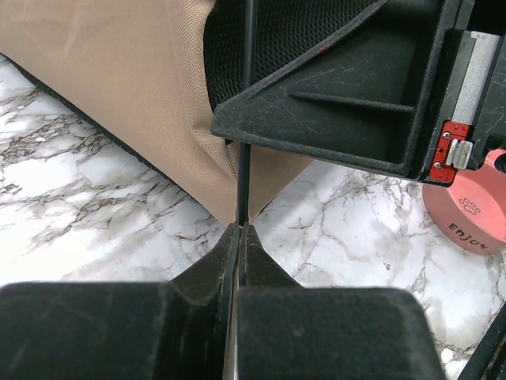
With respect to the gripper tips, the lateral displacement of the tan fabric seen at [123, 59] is 7.9 cm to the left.
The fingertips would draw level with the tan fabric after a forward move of 11.3 cm.
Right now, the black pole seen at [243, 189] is 2.1 cm from the gripper tips.
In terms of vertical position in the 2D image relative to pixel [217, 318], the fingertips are further up.
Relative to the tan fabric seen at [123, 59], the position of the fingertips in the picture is lower.
